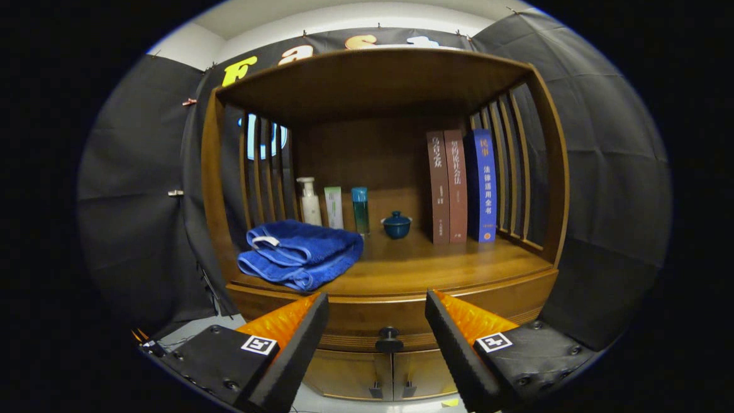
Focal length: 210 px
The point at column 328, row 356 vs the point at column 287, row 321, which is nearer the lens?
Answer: point at column 287, row 321
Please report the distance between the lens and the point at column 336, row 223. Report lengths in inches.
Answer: 19.4
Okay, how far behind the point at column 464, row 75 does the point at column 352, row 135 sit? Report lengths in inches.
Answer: 11.3
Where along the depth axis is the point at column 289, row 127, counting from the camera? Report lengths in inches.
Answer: 20.6
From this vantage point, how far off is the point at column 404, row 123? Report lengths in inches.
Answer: 20.5
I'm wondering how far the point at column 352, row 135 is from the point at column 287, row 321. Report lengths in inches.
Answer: 21.2
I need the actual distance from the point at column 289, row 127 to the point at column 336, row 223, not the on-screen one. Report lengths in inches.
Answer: 13.4
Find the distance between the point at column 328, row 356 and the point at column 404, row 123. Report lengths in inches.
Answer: 24.5
